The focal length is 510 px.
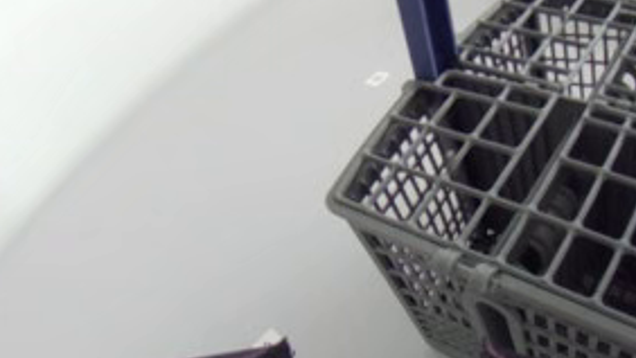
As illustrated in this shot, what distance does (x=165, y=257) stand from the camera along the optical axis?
377 millimetres

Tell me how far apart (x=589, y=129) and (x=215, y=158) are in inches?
13.21

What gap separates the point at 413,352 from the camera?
246 mm

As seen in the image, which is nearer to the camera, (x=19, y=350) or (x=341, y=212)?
(x=341, y=212)

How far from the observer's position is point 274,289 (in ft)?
1.026

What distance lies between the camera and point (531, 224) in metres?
0.138

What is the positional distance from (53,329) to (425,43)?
1.250 ft

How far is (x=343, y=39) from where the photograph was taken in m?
0.484

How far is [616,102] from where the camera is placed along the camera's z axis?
14.7cm

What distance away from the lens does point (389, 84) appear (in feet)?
1.330

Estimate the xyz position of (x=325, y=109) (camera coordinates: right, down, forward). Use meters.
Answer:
(0.006, -0.057, 0.415)

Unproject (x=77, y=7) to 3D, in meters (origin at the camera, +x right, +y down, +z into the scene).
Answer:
(-0.268, -0.187, 0.495)

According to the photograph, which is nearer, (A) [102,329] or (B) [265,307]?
(B) [265,307]

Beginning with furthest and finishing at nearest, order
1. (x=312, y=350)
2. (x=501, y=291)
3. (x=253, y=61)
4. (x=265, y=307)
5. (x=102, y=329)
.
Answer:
(x=253, y=61) → (x=102, y=329) → (x=265, y=307) → (x=312, y=350) → (x=501, y=291)

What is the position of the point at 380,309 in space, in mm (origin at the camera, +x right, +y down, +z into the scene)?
(33, 71, 272)

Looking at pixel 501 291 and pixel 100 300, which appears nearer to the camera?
pixel 501 291

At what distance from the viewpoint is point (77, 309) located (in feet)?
1.269

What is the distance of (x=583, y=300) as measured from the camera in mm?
115

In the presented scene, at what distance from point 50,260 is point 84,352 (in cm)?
14.5

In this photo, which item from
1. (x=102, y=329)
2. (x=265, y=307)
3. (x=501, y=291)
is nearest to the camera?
(x=501, y=291)

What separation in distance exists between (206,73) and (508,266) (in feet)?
1.581

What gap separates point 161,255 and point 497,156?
0.293 meters

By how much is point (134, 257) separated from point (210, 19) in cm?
32.9
